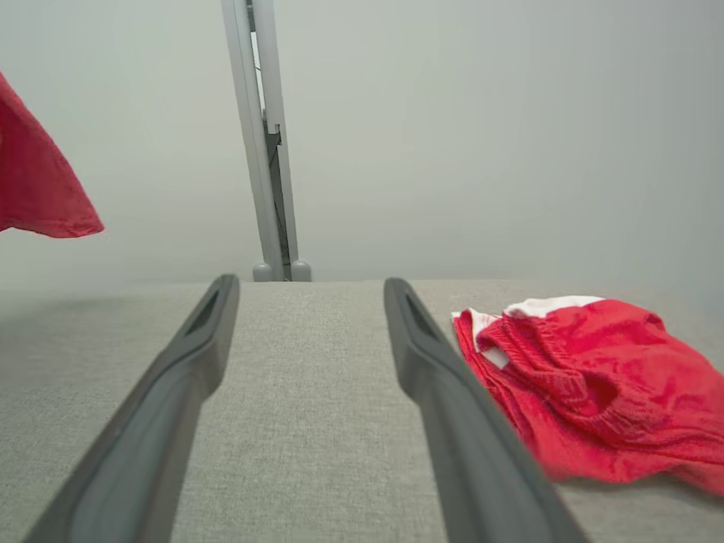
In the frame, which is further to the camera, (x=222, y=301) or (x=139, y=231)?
(x=139, y=231)

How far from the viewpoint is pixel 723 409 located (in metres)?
0.210

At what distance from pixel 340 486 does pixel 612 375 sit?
16.3 centimetres

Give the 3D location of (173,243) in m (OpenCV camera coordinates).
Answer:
(-0.370, -0.055, 0.682)

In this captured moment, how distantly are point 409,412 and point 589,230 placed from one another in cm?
60.2

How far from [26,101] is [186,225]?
1.115 ft

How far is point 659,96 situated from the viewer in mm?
594

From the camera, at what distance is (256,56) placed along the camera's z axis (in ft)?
1.823

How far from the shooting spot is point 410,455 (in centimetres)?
22.3

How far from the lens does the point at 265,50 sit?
0.547m

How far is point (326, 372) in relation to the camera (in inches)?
11.10

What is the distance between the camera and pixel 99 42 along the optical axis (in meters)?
0.521

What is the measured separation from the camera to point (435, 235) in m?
0.699

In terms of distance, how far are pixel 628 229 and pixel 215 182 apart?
737 millimetres

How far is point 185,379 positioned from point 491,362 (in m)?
0.256

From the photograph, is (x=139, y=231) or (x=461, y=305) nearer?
(x=461, y=305)

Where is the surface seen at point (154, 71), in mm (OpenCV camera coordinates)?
(-332, -323, 545)

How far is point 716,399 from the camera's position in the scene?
0.214 meters

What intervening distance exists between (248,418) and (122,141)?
1.928 ft

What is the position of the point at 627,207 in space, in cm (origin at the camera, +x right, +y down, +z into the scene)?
(45.2, -11.0, 67.8)

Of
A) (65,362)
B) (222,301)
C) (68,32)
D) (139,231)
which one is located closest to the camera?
(222,301)

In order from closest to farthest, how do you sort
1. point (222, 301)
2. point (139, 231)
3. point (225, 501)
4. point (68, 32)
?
point (222, 301) → point (225, 501) → point (68, 32) → point (139, 231)

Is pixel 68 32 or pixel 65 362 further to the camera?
pixel 68 32
